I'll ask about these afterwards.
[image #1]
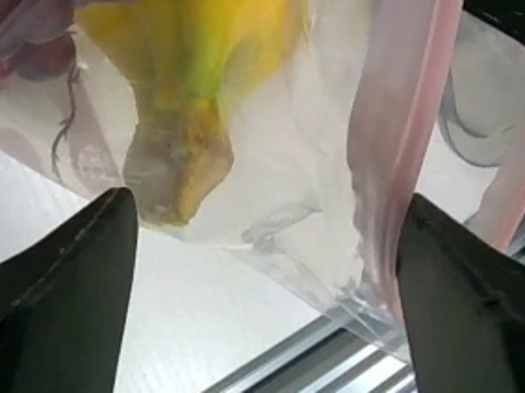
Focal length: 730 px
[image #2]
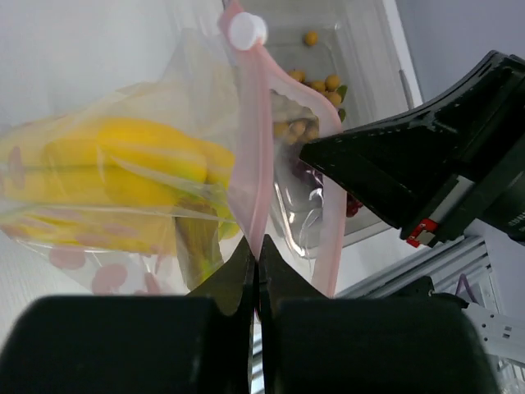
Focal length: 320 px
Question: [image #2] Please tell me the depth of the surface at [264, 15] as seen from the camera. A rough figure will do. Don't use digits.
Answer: Fifty-three centimetres

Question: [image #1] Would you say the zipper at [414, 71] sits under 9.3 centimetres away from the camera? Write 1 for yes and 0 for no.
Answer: 0

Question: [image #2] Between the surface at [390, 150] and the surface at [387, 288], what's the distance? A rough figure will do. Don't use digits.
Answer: Fifty-one centimetres

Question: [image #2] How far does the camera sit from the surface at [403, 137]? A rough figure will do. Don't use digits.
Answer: Eighteen centimetres

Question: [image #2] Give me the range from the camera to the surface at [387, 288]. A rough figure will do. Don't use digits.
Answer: Sixty-two centimetres

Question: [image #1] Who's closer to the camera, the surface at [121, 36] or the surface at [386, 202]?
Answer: The surface at [386, 202]

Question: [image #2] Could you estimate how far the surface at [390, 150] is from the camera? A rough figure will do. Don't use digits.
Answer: Eighteen centimetres

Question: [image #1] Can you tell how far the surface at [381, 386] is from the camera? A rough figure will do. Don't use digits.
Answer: Fifty-two centimetres

